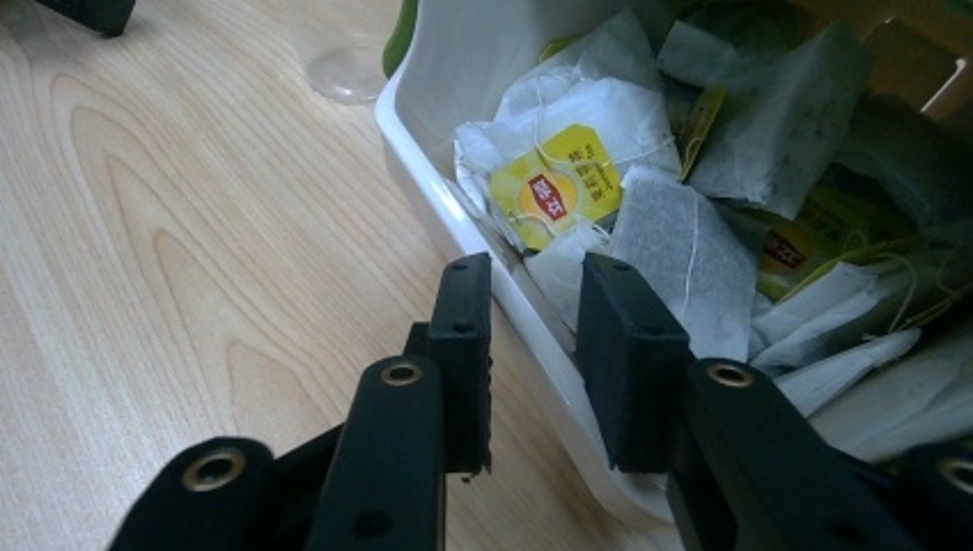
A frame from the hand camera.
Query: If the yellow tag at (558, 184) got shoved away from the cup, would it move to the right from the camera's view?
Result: Yes.
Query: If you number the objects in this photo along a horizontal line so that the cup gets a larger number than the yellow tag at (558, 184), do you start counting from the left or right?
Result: Right.
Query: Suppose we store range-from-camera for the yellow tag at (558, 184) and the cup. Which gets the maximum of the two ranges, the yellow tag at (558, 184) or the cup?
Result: The cup.
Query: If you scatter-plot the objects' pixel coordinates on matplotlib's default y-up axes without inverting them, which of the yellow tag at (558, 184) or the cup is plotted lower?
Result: The cup.
